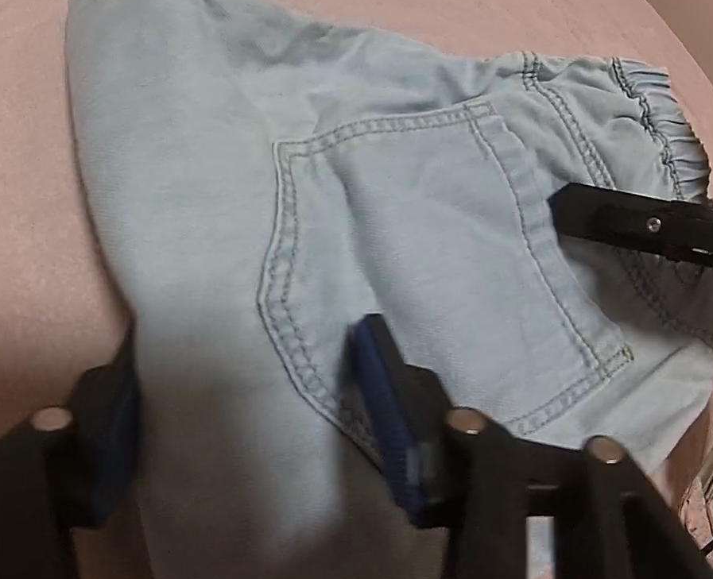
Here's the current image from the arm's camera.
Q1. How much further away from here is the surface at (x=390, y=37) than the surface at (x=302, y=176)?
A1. approx. 4.5 cm

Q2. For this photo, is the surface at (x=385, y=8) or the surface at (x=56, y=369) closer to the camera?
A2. the surface at (x=56, y=369)

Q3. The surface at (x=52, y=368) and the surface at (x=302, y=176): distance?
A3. approx. 8.8 cm

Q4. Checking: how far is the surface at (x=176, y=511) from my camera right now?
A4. approx. 9.6 cm

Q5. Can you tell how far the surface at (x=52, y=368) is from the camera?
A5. approx. 10.5 cm

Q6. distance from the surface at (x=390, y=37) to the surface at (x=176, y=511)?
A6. approx. 18.7 cm

